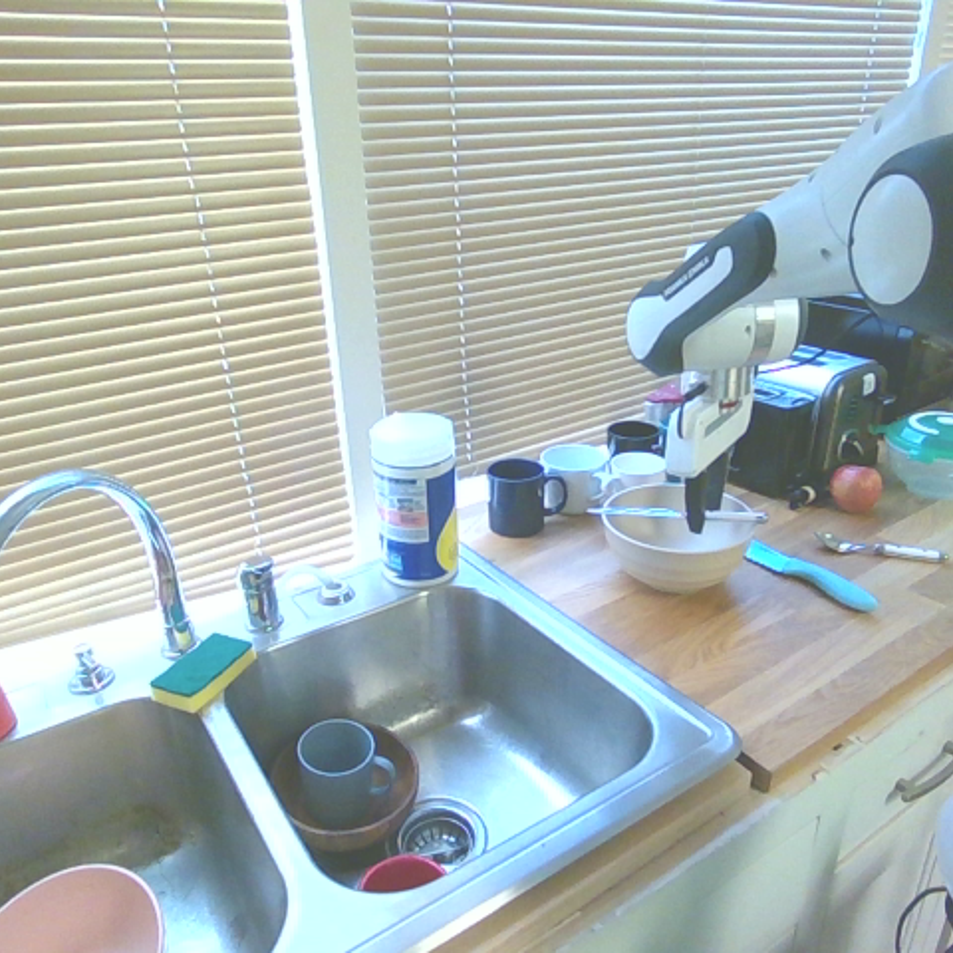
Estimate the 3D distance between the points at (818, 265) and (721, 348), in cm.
19.4
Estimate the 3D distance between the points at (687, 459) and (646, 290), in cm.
20.2
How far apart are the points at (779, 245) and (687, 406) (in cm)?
28.7
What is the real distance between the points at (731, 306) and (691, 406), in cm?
22.1
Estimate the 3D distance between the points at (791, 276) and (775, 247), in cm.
2.6
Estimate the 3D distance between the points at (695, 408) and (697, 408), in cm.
0.2
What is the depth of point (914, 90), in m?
0.48
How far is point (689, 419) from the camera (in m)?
0.87
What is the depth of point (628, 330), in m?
0.81
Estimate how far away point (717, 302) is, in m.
0.67
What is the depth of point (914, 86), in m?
0.49
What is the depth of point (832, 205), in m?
0.55
